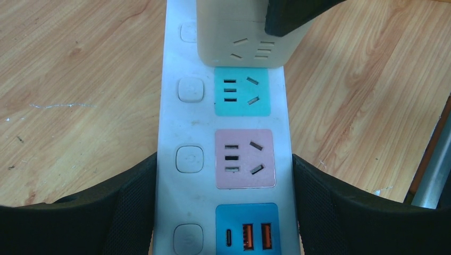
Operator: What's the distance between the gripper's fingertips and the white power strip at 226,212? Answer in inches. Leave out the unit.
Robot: 1.5
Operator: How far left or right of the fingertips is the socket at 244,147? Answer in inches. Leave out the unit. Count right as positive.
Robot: +0.4
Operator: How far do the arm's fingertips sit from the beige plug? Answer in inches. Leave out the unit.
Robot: 2.7
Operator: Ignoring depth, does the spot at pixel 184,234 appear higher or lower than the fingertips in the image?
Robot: lower
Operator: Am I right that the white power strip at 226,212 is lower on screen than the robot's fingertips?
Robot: yes
